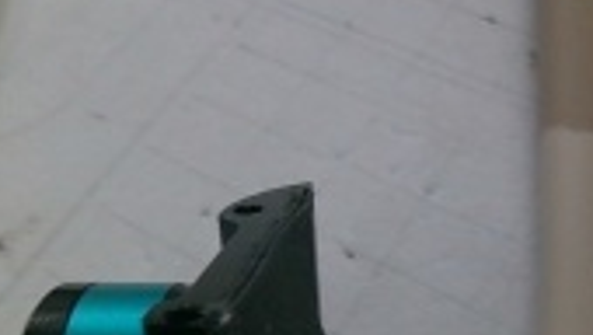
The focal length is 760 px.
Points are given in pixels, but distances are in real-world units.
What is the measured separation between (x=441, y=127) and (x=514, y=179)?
2.5 cm

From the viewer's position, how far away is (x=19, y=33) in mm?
249

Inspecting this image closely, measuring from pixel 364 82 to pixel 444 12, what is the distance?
0.106 ft

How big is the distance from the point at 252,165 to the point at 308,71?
32 mm

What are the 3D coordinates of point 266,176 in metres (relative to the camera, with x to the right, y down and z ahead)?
(-0.007, 0.002, 0.200)

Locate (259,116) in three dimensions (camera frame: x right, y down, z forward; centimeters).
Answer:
(-0.9, -1.3, 21.1)

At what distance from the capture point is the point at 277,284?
3.46 inches

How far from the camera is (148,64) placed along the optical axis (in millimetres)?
230

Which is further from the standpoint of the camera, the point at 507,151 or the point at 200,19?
the point at 200,19

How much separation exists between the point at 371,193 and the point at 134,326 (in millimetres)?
113

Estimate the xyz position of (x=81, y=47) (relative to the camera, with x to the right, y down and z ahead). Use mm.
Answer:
(-60, -35, 240)

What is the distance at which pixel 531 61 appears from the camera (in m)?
0.199

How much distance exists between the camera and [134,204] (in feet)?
0.675

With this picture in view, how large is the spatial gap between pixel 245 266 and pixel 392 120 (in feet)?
0.401

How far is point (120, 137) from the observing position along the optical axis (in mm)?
218

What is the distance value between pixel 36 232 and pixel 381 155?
8.9 centimetres

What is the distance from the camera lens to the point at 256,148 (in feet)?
0.675

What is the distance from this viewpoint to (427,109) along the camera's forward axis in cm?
19.9

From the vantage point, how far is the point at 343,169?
19.5 centimetres

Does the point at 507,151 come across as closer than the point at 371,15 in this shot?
Yes

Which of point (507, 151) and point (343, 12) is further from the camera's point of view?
point (343, 12)
